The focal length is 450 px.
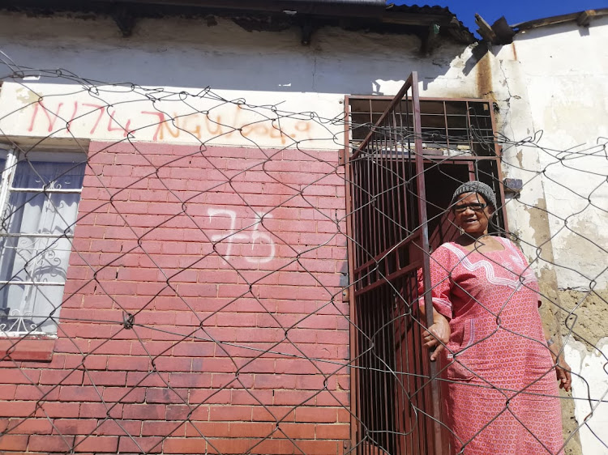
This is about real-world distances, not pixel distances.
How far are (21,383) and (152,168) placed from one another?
5.40 ft

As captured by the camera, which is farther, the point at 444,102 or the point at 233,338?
the point at 444,102

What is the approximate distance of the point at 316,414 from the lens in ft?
9.43

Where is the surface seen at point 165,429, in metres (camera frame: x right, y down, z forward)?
(-0.86, 1.26, 2.80)

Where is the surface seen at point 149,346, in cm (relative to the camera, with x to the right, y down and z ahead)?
(-101, 78, 292)

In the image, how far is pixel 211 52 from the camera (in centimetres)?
374

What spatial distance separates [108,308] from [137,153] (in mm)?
1146

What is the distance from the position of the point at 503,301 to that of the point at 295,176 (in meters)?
1.77

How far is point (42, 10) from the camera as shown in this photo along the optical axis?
374cm

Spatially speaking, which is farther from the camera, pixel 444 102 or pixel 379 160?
pixel 444 102

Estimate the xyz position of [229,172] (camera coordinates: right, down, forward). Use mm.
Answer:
(-558, -413, 3338)

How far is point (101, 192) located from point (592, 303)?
360 centimetres

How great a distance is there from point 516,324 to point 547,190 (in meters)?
1.69

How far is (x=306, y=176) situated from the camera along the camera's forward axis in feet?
11.1

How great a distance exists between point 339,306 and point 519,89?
2.33 meters

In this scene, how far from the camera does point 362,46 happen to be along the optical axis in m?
3.85

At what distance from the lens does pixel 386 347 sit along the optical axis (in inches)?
119

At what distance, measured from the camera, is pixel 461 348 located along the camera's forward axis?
2143mm

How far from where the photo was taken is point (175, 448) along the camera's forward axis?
276 cm

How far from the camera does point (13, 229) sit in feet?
10.8

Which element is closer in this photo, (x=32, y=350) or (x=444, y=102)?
(x=32, y=350)
